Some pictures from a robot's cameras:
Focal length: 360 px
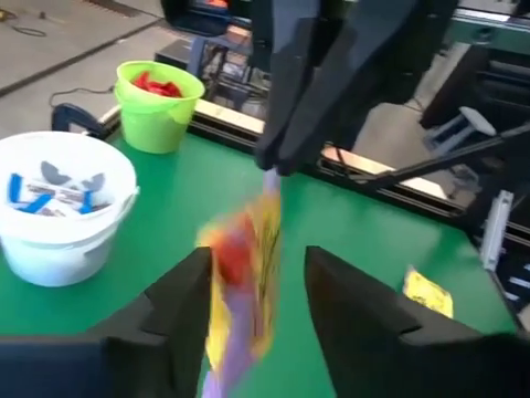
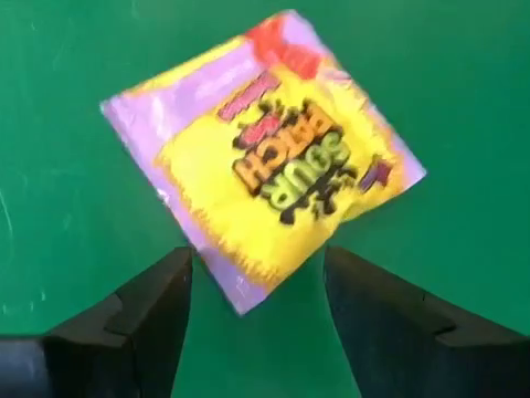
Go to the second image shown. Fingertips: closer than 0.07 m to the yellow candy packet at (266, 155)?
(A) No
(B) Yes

B

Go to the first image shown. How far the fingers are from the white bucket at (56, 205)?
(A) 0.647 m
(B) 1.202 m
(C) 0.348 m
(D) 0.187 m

C

